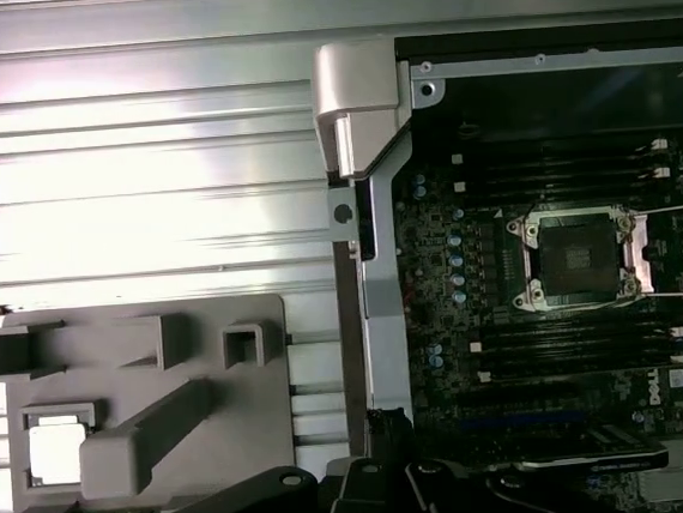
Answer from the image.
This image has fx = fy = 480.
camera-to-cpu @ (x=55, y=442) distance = 34.9 cm
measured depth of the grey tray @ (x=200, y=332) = 36.6 cm
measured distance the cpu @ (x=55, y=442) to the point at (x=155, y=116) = 25.8 cm
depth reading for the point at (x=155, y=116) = 37.9 cm
